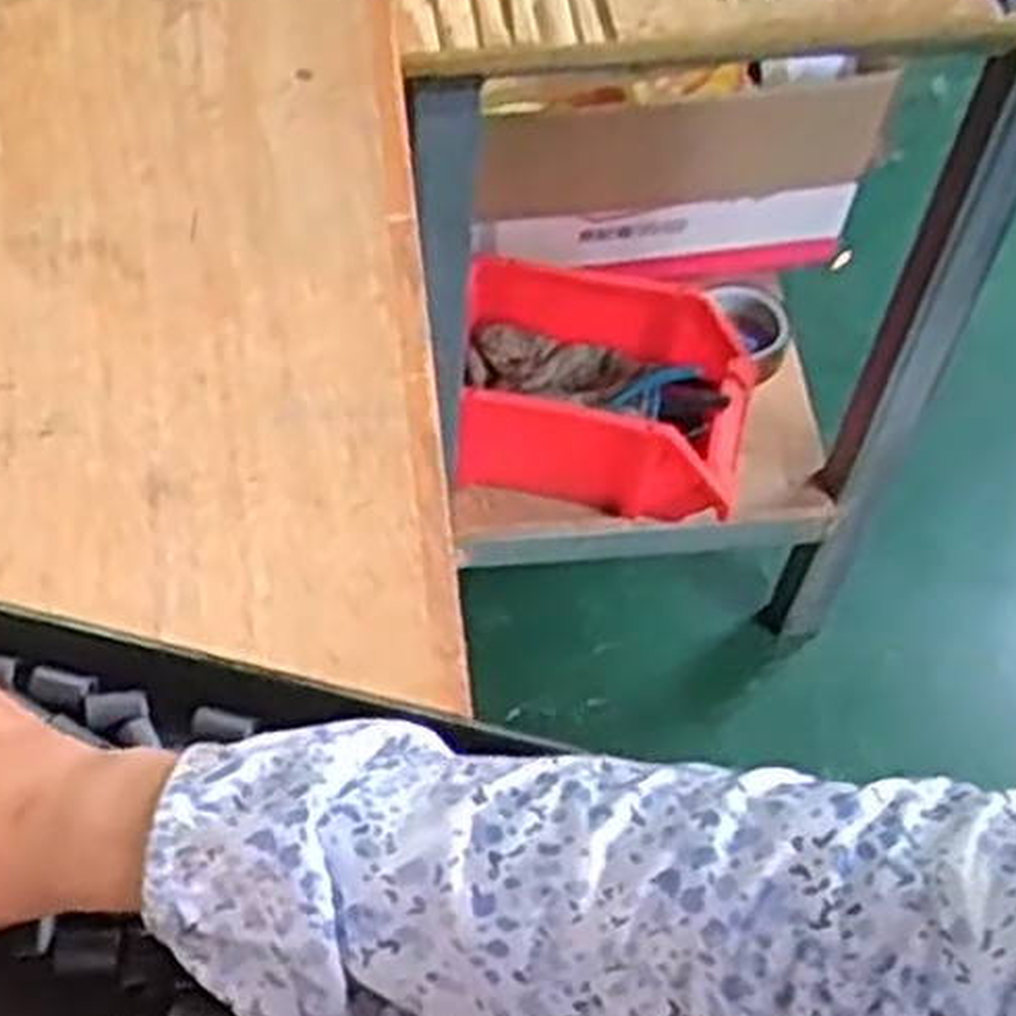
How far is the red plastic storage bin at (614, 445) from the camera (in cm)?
120.8
